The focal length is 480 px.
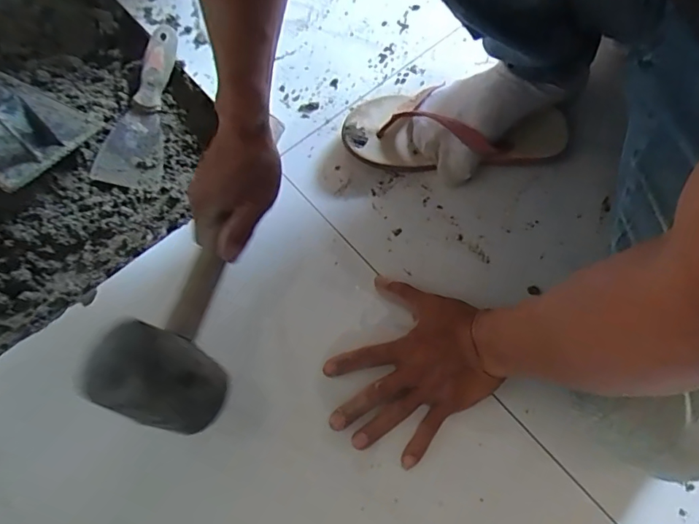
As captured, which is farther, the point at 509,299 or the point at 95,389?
the point at 509,299

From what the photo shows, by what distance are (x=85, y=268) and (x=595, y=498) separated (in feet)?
1.791

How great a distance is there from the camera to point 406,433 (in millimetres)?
421

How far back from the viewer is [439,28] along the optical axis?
594mm

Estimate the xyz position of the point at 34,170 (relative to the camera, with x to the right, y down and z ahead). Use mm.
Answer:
(-316, -93, 490)

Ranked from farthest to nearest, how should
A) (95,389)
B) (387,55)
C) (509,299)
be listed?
(387,55), (509,299), (95,389)

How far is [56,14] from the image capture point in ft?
2.226

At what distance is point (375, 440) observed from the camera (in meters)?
0.413

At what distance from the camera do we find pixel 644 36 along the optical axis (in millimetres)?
373

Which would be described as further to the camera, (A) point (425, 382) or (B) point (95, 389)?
(A) point (425, 382)

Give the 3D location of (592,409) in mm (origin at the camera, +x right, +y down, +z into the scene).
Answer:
(167, 102, 326)

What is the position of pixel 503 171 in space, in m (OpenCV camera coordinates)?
(0.168, -0.099, 0.512)

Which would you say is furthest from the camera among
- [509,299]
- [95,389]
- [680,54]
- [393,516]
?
[509,299]

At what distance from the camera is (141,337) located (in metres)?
0.316

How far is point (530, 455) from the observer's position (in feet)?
1.362

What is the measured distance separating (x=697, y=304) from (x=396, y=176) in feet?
1.212

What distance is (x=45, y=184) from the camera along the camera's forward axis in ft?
1.680

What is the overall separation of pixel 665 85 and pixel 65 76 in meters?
0.666

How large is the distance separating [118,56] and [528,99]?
20.63 inches

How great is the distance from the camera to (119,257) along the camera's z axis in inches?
20.99

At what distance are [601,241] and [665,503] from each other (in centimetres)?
23.8

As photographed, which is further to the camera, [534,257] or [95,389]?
[534,257]

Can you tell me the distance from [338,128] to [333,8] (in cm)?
19.3
